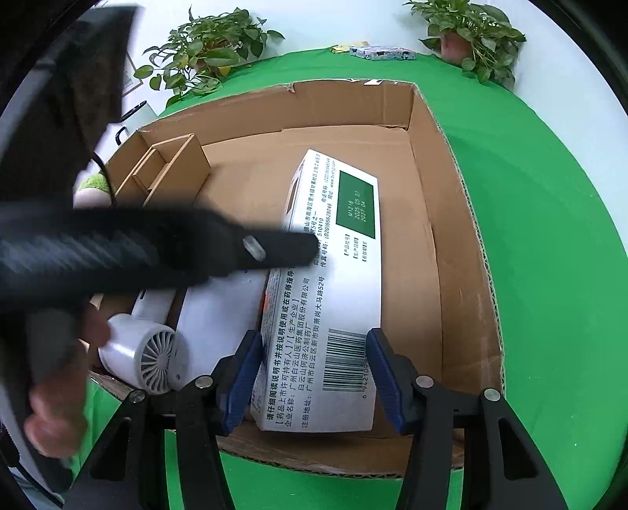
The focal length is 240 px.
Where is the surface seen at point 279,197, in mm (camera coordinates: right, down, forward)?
(-36, -75, 233)

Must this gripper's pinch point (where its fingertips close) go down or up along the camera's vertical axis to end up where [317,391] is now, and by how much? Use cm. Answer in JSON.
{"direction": "down", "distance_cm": 3.0}

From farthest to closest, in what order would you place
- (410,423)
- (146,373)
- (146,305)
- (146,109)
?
(146,109)
(146,305)
(146,373)
(410,423)

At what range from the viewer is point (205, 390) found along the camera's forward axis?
0.075 m

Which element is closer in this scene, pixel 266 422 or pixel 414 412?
pixel 414 412

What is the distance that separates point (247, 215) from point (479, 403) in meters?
0.233

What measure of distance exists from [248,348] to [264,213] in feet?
0.500

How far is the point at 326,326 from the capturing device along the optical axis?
13.6cm

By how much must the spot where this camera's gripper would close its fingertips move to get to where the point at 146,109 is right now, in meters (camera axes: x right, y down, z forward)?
(-0.441, -0.461, 0.277)

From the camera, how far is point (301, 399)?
4.68 inches

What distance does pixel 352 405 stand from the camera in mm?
127

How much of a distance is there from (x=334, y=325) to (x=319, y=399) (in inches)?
1.72

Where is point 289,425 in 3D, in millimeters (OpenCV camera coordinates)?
(-14, 82, 112)

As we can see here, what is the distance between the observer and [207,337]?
0.546ft

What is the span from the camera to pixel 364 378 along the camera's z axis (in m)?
0.133

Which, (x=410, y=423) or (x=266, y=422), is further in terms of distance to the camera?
(x=266, y=422)

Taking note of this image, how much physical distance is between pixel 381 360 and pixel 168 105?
1.158 m

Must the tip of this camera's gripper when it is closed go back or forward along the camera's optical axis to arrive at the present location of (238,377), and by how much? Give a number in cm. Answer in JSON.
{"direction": "back", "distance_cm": 4.3}

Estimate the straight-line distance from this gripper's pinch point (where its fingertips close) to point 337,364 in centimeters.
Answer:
1.9

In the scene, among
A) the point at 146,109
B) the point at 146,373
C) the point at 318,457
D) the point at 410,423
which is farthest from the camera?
the point at 146,109

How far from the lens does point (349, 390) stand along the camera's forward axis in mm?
129

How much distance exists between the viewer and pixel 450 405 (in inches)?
2.62

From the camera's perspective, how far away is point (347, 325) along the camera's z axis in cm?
14.1

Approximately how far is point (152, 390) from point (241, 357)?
11.0cm

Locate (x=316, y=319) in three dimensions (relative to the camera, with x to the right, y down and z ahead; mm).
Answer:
(1, 27, 135)

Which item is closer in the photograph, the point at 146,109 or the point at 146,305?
the point at 146,305

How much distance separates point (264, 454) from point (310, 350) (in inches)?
2.62
